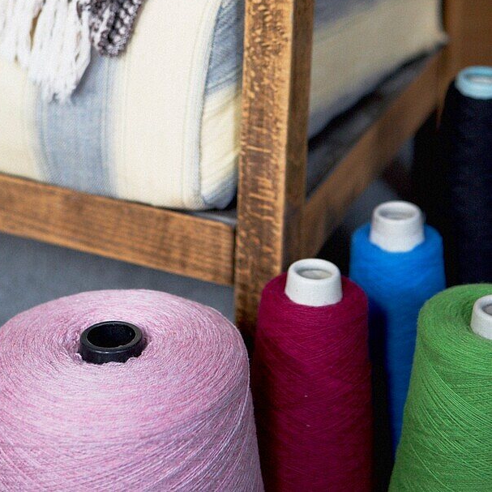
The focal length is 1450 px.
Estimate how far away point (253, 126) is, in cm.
151.4
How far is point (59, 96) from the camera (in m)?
1.576
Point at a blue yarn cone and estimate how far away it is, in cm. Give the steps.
Position in the image: (395, 305)
Opposite edges: (394, 451), (397, 253)
Apparent size = √((397 − 394)² + (451 − 253)²) = 198 px
Physical size ≈ 21.9 cm
Depth = focal length × physical size / apparent size = 1450 × 21.9 / 198 = 160.4 cm
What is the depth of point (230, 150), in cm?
155.4
